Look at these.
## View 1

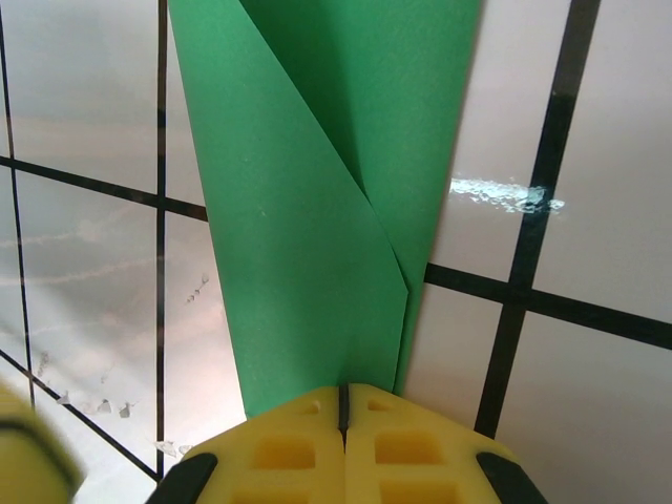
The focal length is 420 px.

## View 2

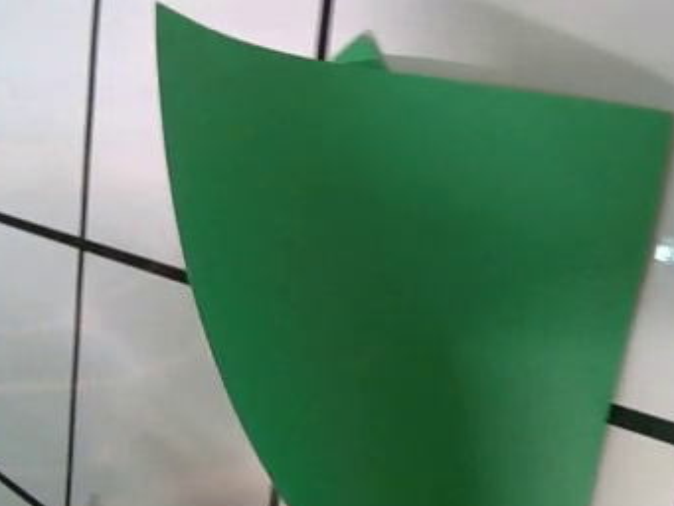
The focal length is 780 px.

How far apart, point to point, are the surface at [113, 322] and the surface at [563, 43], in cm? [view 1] About 15.3 cm.
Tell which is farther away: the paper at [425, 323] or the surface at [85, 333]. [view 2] The surface at [85, 333].
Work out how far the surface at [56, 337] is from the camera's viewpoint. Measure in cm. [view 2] About 27.4 cm.
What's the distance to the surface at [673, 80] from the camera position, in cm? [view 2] About 13.0 cm.
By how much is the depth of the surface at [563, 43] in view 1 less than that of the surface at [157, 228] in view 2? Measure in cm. 16.9 cm.
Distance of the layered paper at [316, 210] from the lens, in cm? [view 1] About 8.8 cm.
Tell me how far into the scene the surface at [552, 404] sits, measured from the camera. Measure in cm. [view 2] About 14.3 cm.
